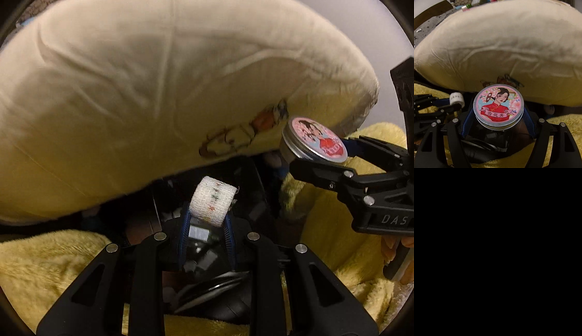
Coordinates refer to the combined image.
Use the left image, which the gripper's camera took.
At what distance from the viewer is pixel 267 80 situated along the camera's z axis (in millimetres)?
112

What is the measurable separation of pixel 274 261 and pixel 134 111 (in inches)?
4.62

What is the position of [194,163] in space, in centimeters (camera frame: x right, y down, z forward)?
(-1.8, -0.5, 22.0)

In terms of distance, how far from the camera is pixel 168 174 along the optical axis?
216 millimetres

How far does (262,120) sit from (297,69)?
75 millimetres

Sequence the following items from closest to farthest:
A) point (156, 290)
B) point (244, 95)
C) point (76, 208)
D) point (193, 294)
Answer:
point (156, 290)
point (244, 95)
point (76, 208)
point (193, 294)

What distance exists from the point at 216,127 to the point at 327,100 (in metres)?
0.170

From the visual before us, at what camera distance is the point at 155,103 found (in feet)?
0.314

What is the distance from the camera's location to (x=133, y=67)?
69 millimetres

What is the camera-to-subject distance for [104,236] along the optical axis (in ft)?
0.936

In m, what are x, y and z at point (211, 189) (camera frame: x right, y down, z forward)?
(0.002, 0.015, 0.107)

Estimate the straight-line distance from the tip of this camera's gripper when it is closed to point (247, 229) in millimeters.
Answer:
50

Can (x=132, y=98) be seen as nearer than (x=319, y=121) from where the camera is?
Yes

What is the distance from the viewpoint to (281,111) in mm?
164

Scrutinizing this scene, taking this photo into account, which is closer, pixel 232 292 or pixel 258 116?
pixel 258 116

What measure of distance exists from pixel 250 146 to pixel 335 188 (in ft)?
0.547

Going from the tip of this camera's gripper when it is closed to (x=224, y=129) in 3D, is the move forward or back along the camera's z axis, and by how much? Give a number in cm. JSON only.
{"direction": "forward", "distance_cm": 3.4}

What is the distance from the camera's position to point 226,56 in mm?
85

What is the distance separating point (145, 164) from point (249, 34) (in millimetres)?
156

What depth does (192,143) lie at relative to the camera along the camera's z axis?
0.167 meters

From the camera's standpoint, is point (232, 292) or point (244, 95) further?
point (232, 292)

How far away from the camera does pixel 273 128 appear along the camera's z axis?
198mm

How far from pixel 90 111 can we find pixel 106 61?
1.35 inches

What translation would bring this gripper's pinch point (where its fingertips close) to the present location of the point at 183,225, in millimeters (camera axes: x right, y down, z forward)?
(-14, 0, -41)

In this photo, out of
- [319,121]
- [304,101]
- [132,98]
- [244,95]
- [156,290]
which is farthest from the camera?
[319,121]

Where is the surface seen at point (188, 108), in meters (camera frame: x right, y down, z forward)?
(-0.014, -0.044, 0.112)

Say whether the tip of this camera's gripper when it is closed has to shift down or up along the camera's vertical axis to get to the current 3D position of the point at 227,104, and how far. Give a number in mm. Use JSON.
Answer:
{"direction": "up", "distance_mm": 87}
